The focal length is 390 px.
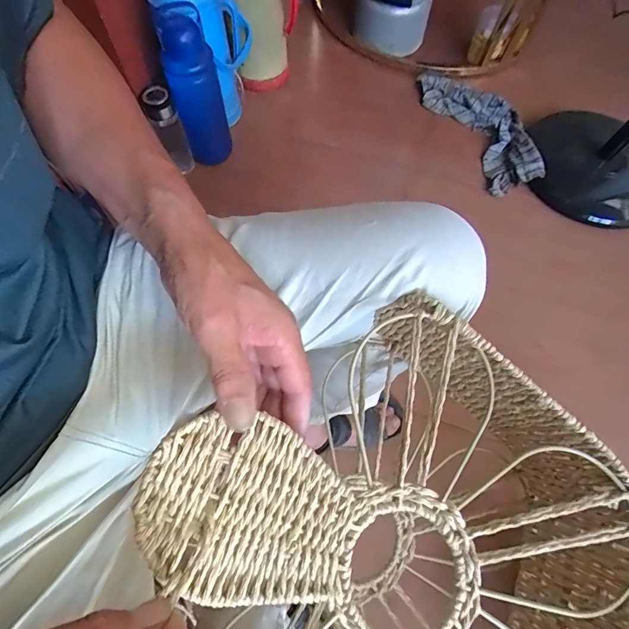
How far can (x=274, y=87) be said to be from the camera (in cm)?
107.9

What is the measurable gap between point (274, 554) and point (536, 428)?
24.6 centimetres

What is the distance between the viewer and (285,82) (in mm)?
1093

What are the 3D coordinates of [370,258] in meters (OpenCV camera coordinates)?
(0.045, -0.046, 0.314)

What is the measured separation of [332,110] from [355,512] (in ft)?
3.666

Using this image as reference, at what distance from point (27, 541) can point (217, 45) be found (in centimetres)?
93.0

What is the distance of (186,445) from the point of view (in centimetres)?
25.1

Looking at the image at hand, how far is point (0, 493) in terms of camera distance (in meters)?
0.271

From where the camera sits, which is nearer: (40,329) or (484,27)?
(40,329)

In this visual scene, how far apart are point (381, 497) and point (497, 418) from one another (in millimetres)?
171

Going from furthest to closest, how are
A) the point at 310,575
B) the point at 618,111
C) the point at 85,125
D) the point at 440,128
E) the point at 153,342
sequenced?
the point at 618,111 → the point at 440,128 → the point at 153,342 → the point at 85,125 → the point at 310,575

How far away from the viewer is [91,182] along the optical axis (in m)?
0.295

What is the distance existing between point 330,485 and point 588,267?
0.990 m

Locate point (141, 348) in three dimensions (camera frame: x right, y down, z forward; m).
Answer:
(-0.160, 0.032, 0.358)

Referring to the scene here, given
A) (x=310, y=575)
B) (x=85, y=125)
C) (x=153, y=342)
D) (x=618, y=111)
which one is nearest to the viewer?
(x=310, y=575)

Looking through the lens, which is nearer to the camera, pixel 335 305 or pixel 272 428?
pixel 272 428

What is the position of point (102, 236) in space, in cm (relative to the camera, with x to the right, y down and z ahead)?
(-20.4, -7.5, 37.2)

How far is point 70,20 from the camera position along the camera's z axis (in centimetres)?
30.3

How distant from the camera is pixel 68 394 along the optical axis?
288mm

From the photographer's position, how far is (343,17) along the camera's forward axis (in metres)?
1.124

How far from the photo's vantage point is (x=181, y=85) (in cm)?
80.1

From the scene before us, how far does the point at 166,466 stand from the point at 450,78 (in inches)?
52.04

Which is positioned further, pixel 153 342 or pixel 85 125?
pixel 153 342
